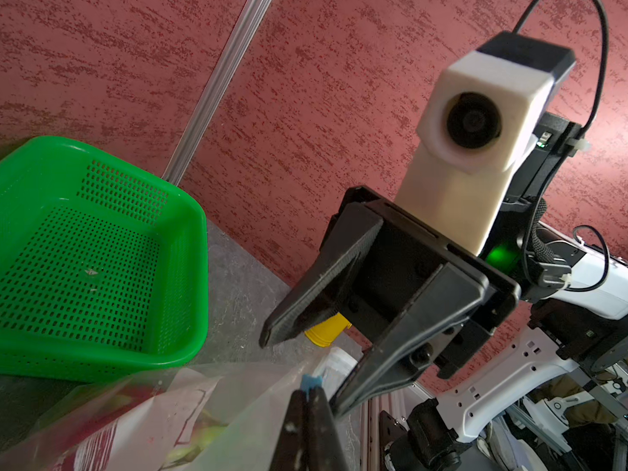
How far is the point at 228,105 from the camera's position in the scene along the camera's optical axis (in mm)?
747

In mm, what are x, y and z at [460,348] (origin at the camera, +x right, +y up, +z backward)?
(79, -58, -156)

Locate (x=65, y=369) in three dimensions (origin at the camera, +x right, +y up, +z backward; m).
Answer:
(-0.253, -0.128, -0.284)

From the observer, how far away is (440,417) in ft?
1.51

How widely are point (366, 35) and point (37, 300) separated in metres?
0.74

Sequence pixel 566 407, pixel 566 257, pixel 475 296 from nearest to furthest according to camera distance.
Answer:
pixel 475 296
pixel 566 257
pixel 566 407

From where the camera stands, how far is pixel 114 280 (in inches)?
17.03

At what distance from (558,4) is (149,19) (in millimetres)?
764

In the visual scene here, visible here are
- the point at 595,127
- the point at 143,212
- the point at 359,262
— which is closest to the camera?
the point at 359,262

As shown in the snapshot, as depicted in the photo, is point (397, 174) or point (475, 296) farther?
point (397, 174)

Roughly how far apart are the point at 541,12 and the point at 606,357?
60.9cm

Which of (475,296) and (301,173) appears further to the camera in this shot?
(301,173)

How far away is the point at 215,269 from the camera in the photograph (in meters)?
0.62

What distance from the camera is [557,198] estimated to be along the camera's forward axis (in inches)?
25.84

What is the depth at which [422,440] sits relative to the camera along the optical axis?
456mm

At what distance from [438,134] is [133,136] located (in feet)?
2.18

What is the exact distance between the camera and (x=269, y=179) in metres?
0.77

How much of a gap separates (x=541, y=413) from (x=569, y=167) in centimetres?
102.8

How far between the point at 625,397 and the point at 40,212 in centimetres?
126.3

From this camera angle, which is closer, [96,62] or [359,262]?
[359,262]

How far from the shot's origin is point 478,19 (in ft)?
2.00

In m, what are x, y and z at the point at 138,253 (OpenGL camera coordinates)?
(-0.312, -0.030, -0.504)

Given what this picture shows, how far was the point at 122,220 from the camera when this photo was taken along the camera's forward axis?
20.92 inches
